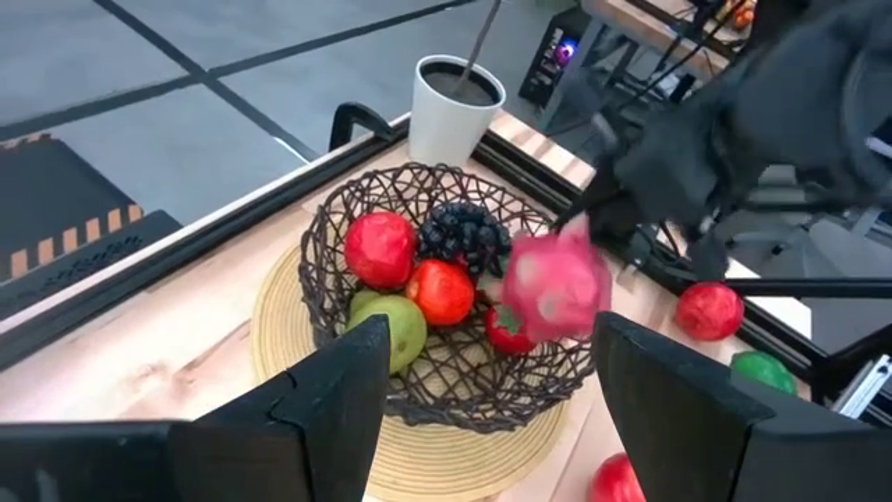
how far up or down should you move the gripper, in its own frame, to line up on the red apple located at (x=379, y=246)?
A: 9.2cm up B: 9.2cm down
B
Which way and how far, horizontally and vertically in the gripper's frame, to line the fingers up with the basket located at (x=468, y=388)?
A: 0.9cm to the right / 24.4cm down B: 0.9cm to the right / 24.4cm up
A
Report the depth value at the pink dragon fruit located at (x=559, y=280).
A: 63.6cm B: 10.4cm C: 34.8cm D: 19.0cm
C
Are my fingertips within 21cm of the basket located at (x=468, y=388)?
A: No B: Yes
A
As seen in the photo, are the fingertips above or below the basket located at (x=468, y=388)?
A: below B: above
B
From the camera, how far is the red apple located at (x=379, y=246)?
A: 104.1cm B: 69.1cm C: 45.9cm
C
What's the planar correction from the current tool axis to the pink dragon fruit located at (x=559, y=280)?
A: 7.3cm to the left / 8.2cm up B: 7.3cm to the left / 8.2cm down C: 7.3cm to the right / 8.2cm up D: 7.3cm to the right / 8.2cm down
D
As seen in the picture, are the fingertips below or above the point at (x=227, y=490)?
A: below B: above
B
